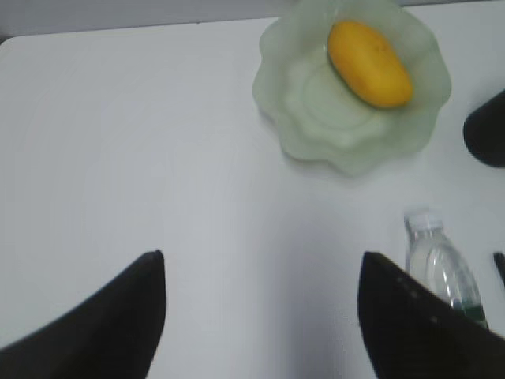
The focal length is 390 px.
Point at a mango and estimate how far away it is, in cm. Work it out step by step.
Pixel: (365, 59)
Endpoints: (340, 22), (396, 106)
Span in the image = sqrt((396 - 340)^2 + (106 - 22)^2) = 101 px
True span: about 11.1 cm
Distance = focal length * true span / span in the image = 390 * 11.1 / 101 = 42.9 cm
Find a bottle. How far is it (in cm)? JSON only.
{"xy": [437, 264], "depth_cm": 38.1}
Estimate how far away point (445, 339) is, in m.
0.073
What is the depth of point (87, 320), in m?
0.080
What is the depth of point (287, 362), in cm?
41.0
